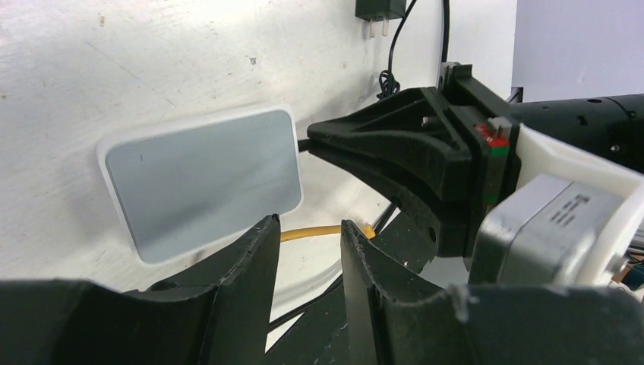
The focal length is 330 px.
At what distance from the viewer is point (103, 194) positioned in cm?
16.8

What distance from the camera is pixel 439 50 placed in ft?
1.299

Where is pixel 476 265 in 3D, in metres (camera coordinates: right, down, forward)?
(0.046, 0.023, 0.097)

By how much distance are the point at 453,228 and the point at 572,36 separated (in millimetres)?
649

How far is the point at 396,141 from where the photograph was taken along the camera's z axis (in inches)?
6.66

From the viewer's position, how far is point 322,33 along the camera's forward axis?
10.00 inches

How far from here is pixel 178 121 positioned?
188mm

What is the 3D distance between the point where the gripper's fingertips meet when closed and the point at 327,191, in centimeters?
15.0

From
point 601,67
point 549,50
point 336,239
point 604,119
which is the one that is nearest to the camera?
point 604,119

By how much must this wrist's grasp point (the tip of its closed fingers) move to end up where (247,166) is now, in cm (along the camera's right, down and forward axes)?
(-3.5, -2.8, 3.2)

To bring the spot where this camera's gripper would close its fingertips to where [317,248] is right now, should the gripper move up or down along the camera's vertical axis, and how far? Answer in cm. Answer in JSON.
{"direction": "down", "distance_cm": 4.0}

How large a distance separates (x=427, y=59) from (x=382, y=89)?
0.106 metres

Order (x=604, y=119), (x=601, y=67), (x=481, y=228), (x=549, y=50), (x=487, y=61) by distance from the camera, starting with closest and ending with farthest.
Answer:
(x=481, y=228) < (x=604, y=119) < (x=487, y=61) < (x=601, y=67) < (x=549, y=50)

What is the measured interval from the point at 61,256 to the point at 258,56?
16.0 centimetres

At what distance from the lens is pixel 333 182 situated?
301 millimetres

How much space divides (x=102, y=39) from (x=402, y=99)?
0.549 ft

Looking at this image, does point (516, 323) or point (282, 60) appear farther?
point (282, 60)

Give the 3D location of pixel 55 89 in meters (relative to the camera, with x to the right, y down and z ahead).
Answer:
(-0.119, -0.044, 0.146)

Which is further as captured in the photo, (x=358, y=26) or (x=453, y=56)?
(x=453, y=56)

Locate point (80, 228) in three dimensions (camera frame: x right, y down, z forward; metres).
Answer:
(-0.121, 0.021, 0.164)

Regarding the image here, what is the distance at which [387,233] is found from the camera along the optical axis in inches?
15.54

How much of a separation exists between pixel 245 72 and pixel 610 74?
26.70 inches

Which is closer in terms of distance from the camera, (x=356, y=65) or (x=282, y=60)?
(x=282, y=60)

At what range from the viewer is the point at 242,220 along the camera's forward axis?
18.9cm

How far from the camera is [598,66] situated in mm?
579

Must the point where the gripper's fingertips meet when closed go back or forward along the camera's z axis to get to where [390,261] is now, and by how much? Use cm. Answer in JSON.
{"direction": "back", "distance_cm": 5.5}
